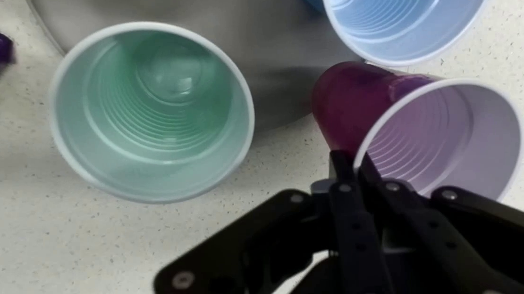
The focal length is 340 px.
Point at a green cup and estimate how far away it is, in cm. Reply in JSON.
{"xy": [152, 110], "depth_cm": 25.7}
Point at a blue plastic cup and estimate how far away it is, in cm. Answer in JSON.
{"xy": [400, 12], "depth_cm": 21.6}
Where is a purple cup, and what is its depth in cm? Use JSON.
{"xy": [433, 125], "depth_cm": 21.0}
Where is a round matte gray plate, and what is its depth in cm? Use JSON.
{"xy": [242, 7], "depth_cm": 26.2}
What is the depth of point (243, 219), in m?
0.108
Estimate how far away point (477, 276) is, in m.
0.076
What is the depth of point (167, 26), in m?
0.150
